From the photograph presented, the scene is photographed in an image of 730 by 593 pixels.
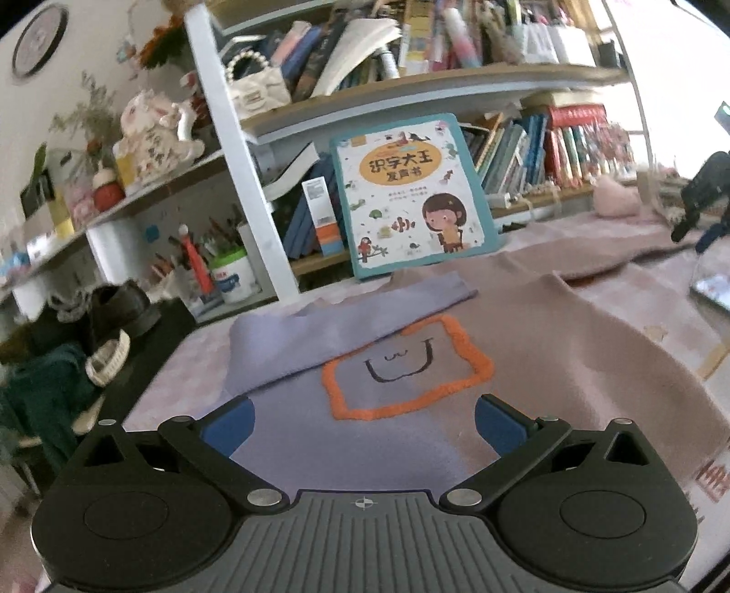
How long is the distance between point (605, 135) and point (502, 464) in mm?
888

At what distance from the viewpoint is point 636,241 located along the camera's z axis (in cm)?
37.1

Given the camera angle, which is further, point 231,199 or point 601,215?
point 231,199

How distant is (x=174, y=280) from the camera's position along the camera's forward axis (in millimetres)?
677

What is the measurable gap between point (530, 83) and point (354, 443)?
82.3 cm

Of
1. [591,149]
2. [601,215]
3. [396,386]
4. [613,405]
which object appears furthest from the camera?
[591,149]

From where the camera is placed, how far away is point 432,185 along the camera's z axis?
0.546 m

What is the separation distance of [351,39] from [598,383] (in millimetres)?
632

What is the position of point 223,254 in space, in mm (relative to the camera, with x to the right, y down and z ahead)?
(-296, -126, 658)

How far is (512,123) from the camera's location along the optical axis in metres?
0.617

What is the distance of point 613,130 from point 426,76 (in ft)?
1.687

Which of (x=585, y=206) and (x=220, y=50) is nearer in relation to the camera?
(x=220, y=50)

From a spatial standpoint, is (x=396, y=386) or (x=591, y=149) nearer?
(x=396, y=386)

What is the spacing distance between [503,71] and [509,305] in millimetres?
505

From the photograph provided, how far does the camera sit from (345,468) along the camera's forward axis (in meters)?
0.206

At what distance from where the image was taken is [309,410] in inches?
10.77

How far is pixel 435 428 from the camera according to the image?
0.710 ft

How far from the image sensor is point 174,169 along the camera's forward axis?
1.664 feet

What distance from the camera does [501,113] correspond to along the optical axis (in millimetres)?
584

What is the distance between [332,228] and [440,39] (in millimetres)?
476

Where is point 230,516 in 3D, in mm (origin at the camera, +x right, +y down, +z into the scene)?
(-25, 37, 51)

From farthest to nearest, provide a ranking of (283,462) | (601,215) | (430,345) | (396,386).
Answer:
(601,215) → (430,345) → (396,386) → (283,462)

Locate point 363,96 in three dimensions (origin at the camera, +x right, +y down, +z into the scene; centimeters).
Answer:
(-0.4, -40.1, 53.4)
